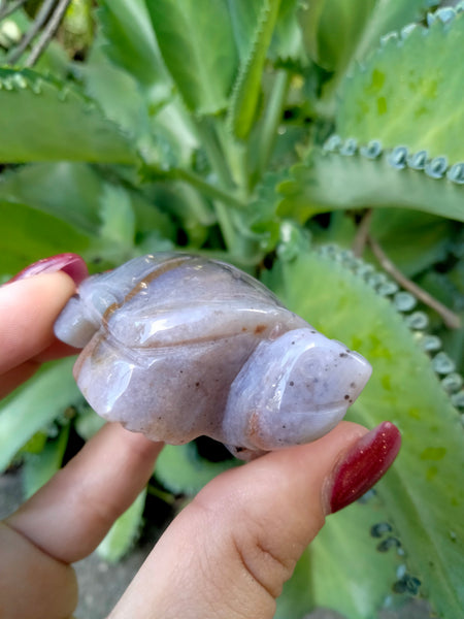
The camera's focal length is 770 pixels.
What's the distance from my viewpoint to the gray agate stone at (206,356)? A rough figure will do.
129 mm
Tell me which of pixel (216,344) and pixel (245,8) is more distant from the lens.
Pixel (245,8)
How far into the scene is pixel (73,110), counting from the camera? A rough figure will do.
159 mm
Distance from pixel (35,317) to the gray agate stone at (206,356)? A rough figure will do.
36 mm
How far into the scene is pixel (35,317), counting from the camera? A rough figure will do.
144 mm
